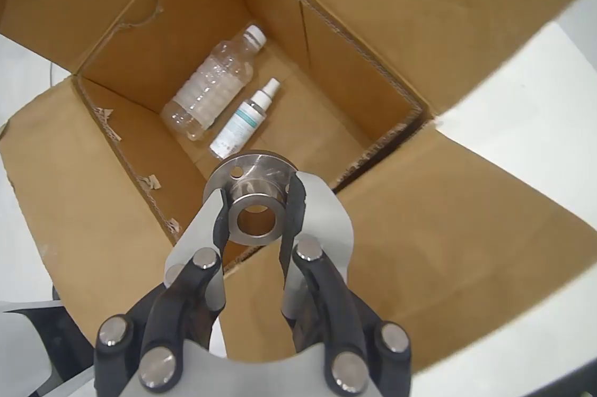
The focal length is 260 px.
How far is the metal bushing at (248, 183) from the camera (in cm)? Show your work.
Real span ≈ 4.8 cm
Endpoints: (236, 242), (256, 151)
Span in pixels = √((256 - 236)² + (242 - 151)²) = 93 px
Distance = focal length · real span / span in pixels = 260 · 4.8 / 93 = 13.4 cm
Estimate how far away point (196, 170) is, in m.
0.391
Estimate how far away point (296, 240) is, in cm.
9.2
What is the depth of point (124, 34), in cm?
29.2
